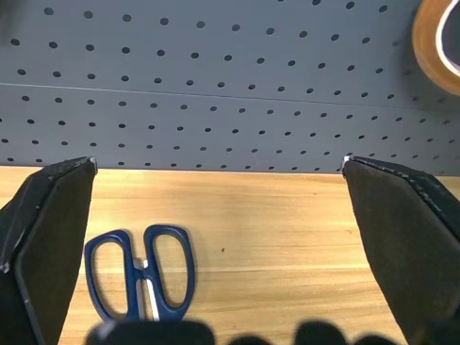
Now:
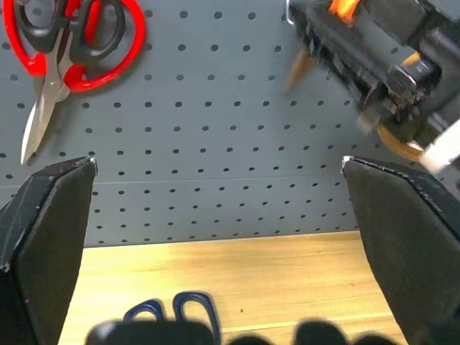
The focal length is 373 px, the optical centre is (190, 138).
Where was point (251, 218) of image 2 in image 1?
[243, 149]
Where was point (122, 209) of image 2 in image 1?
[91, 124]
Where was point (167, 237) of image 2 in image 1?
[144, 162]
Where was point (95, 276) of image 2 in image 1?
hidden
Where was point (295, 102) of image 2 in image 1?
[317, 0]
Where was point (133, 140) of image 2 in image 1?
[106, 33]
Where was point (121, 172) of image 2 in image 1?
[90, 75]
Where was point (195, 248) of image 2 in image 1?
[175, 177]
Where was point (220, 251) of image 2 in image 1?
[203, 183]
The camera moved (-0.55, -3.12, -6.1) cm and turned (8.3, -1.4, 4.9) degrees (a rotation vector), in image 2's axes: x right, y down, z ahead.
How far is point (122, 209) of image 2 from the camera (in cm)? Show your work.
Same point in image 1: (91, 124)
Lens distortion: small
Without the rotation = (91, 124) rotated by (-8.3, 1.4, -4.9) degrees = (102, 186)
Parallax in y = 186 − 209 = -23 px
Pixels from centre = 186 − 138 = 48 px
Depth = (focal length × move down − pixels from centre × move ahead) / parallax = (373 × (-3.12) − 48 × (-6.1)) / (-23) = (-1163.76 − (-292.8)) / (-23) = -870.96 / (-23) = 37.9 cm
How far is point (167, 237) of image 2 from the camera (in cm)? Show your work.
Same point in image 1: (144, 162)
Lens distortion: small
Without the rotation = (144, 162) rotated by (-8.3, 1.4, -4.9) degrees = (157, 221)
Parallax in y = 221 − 237 = -16 px
Pixels from centre = 221 − 138 = 83 px
Depth = (focal length × move down − pixels from centre × move ahead) / parallax = (373 × (-3.12) − 83 × (-6.1)) / (-16) = (-1163.76 − (-506.3)) / (-16) = -657.46 / (-16) = 41.1 cm
